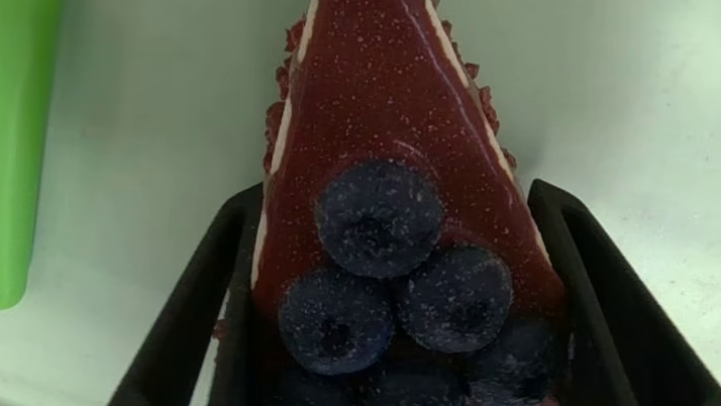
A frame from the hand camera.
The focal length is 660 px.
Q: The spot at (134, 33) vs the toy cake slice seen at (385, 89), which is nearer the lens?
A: toy cake slice seen at (385, 89)
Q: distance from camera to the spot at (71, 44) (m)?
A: 0.118
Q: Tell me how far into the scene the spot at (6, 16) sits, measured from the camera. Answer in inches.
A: 4.0
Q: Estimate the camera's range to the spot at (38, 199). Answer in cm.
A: 12.8
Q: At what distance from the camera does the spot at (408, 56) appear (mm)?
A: 93
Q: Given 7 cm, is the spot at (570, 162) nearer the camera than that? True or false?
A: False.
